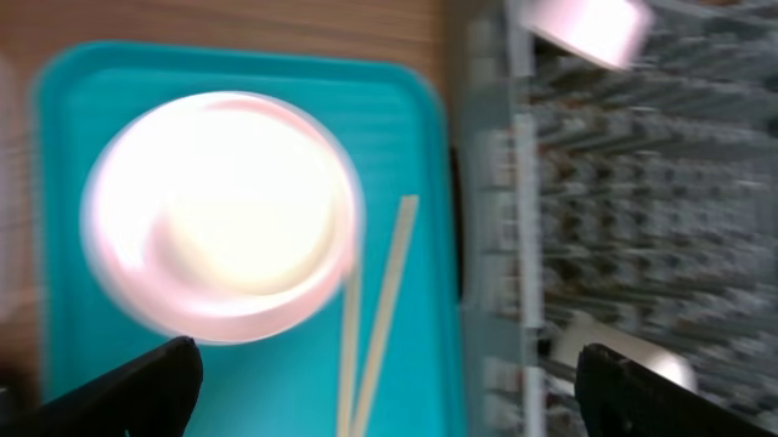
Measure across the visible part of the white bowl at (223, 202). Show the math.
Physical size: about 18.5 cm
Edge pixels: (214, 342), (228, 92)
Size in the image = sqrt((228 - 214)^2 + (342 - 92)^2) = 250 px
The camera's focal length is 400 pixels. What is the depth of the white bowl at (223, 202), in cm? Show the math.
Distance from the camera = focal length * physical size / size in the image = 400 * 18.5 / 250 = 29.6 cm
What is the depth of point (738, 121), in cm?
51.2
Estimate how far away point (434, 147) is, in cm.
36.6
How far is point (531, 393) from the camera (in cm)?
29.0
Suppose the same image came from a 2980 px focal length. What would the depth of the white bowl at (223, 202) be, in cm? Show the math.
Distance from the camera = focal length * physical size / size in the image = 2980 * 18.5 / 250 = 220.5 cm
